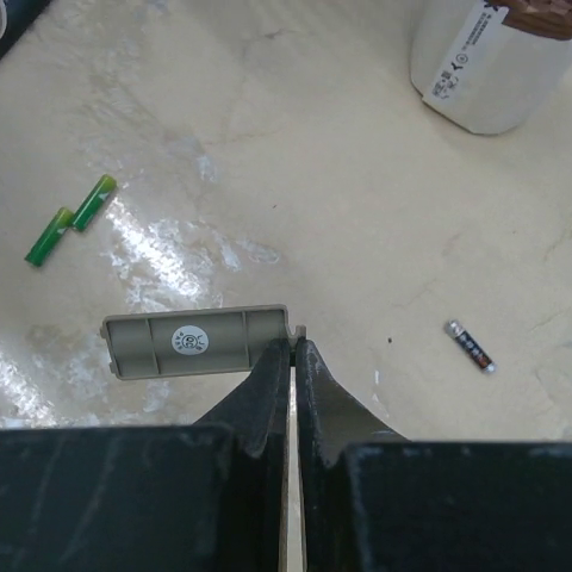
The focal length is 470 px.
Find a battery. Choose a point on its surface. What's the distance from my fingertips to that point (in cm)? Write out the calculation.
Where the fingertips would meet: pixel (293, 349), depth ≈ 14.9 cm
Battery: pixel (58, 225), depth ≈ 30.7 cm
Ahead = object depth - fingertip depth = 30.7 - 14.9 = 15.8 cm
Right of the fingertips ≈ -15.6 cm
Down from the fingertips ≈ -6.2 cm
Total distance = √(ahead² + right² + down²) = √(15.8² + (-15.6)² + (-6.2)²) = 23.1 cm
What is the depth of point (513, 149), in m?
0.380
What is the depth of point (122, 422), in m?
0.288
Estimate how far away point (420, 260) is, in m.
0.343
